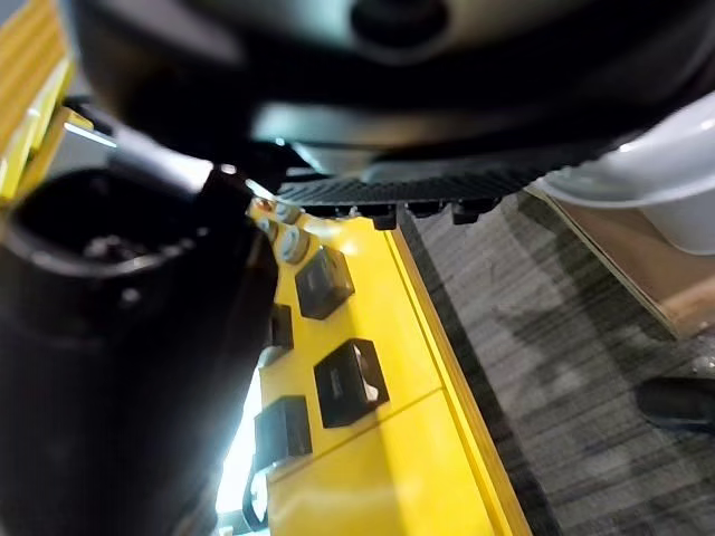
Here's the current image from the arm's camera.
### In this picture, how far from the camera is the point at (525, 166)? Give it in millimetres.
63

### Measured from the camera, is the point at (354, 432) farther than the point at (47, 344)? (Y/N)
Y

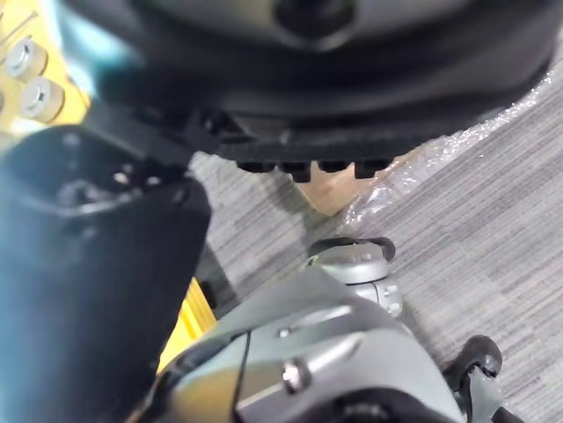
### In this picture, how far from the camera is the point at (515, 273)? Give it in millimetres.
525

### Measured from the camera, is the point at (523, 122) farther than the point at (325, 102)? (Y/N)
Y

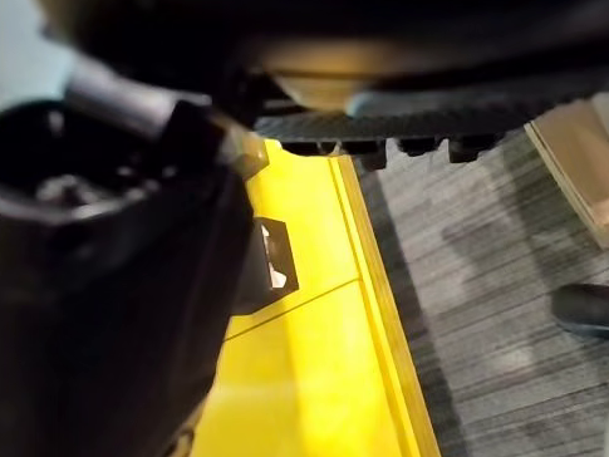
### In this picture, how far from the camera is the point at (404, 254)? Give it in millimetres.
721

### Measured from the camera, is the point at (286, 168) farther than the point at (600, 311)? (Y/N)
Y

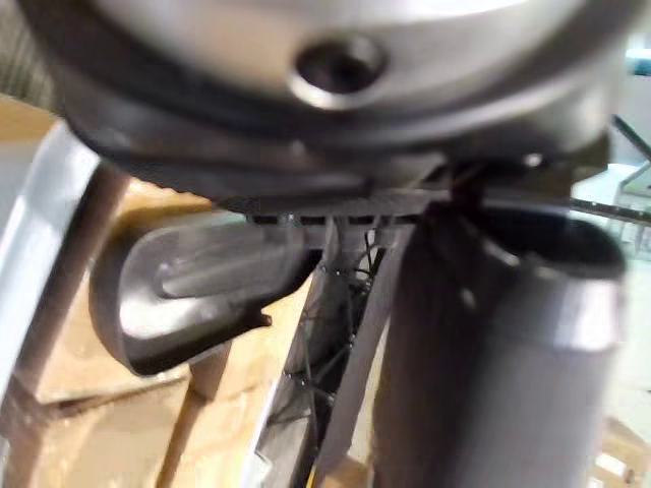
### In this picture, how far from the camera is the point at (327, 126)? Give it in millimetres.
48

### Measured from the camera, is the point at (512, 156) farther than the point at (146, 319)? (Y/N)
N

